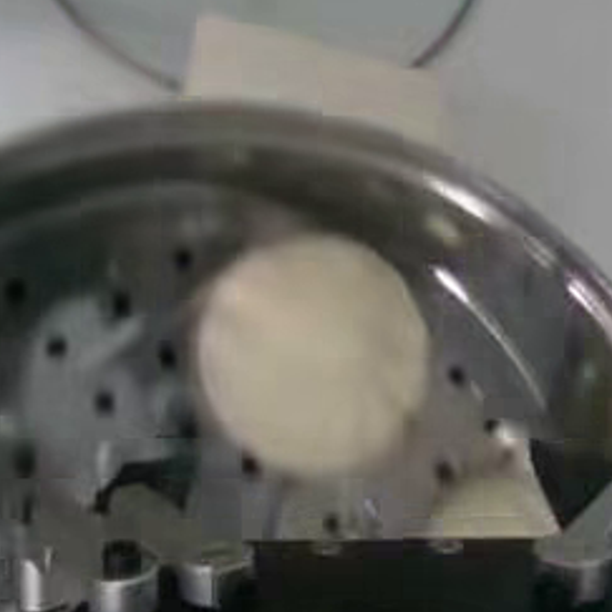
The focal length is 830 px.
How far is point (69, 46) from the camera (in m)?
0.43
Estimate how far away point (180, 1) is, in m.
0.45
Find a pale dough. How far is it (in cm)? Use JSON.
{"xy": [313, 333], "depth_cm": 25.3}
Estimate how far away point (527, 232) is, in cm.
24.4
